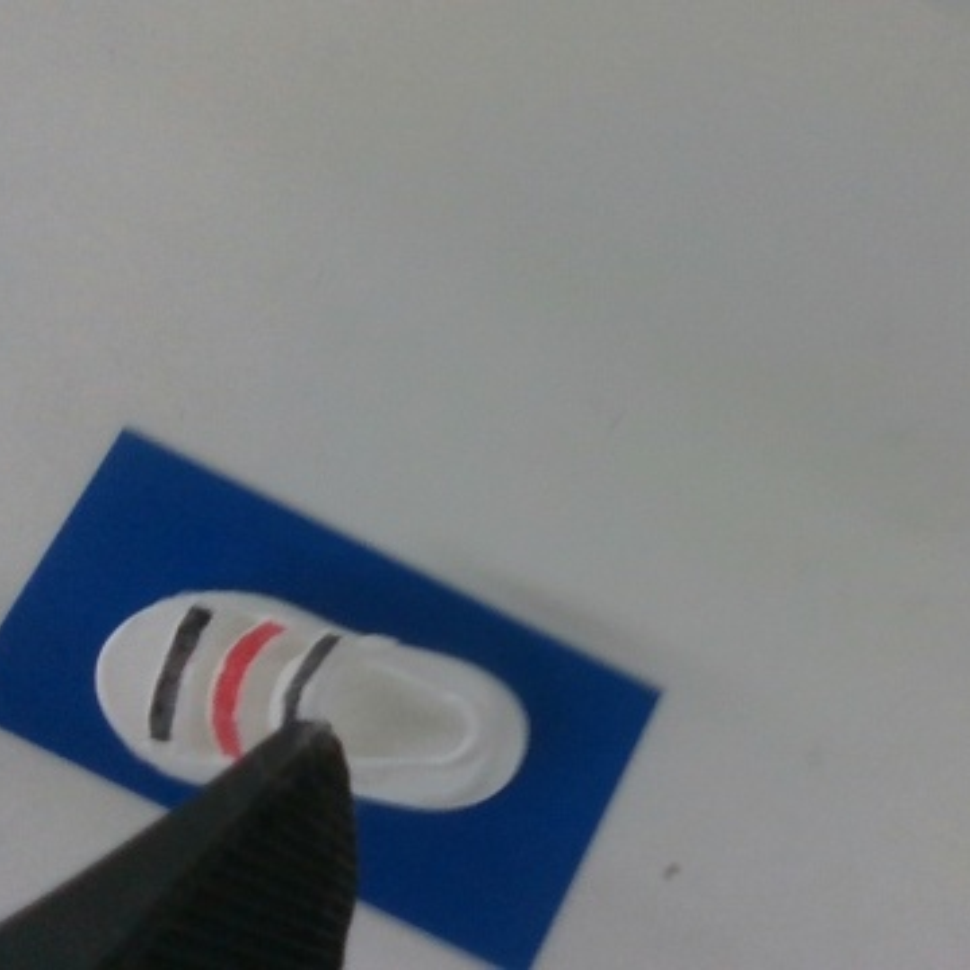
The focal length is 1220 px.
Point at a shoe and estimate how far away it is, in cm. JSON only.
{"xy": [295, 696], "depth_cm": 37.3}
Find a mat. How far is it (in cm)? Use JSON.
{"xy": [577, 742], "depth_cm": 41.5}
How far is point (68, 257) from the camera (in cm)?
41.6
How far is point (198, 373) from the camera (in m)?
0.415
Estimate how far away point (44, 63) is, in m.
0.425
